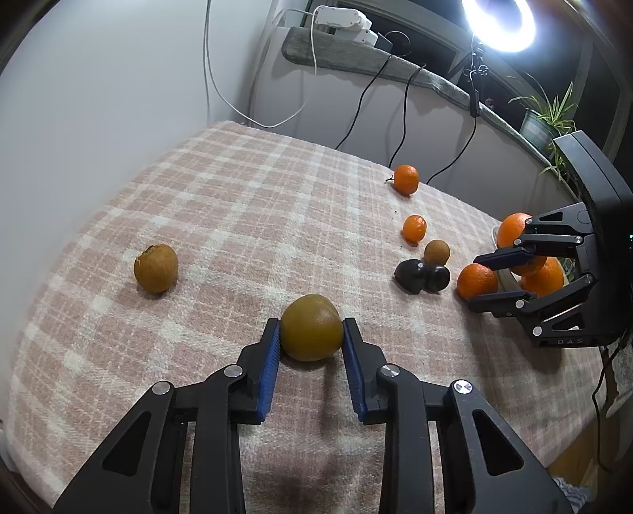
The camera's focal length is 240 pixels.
1. Where in the image do you see the tablecloth, and how far from the camera (in mm)?
(245,205), 191 millimetres
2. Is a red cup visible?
No.
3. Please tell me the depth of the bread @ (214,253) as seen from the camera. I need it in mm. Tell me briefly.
I can't see the bread here.
4. Which one is closer up, the surface at (196,411) or the surface at (316,84)? Use a full sentence.
Of the surface at (196,411) and the surface at (316,84), the shallower in depth is the surface at (196,411).
5. At which pixel can you see an orange, and how far away, in mm?
(476,280), 165 millimetres
